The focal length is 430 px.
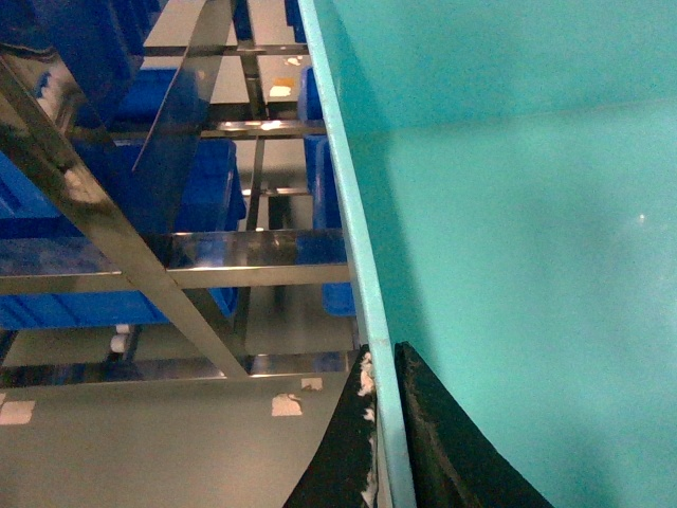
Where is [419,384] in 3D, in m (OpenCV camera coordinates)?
(0.014, 0.023, 0.080)

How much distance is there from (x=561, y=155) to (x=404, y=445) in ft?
0.590

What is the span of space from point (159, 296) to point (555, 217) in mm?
316

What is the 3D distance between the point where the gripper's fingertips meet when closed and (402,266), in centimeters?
9.1

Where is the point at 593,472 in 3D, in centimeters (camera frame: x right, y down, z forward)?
(9.4, 7.9, 16.1)

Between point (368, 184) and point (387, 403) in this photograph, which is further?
point (368, 184)

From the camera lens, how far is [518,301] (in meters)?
0.181

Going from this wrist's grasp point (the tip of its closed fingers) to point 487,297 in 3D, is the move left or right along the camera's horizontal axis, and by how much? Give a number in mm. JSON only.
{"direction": "right", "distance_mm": 51}

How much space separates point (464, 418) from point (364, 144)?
6.26 inches

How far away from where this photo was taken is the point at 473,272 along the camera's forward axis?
185 millimetres

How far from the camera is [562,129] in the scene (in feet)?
0.682

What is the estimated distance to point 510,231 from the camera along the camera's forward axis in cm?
19.1

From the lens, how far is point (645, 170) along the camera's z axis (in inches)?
7.90

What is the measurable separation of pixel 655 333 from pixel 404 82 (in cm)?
15.2

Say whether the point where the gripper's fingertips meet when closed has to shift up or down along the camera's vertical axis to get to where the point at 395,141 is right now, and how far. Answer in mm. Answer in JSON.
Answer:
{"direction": "up", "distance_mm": 82}

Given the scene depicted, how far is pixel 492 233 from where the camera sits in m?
0.191

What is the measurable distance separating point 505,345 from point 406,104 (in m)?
0.116

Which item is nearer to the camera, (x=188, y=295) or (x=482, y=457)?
(x=482, y=457)

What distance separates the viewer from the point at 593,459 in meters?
0.162

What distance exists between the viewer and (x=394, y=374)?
0.258 ft

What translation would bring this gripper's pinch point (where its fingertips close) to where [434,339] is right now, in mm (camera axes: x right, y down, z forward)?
(27, 8, 74)

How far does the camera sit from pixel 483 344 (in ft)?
0.572

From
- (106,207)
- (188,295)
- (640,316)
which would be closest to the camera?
(640,316)

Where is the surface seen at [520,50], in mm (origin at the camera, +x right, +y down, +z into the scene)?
(76, -93, 185)

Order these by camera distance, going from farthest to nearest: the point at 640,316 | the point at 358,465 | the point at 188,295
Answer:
the point at 188,295 → the point at 640,316 → the point at 358,465

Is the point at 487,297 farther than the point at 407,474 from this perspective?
Yes

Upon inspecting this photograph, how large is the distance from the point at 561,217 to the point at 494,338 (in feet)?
0.216
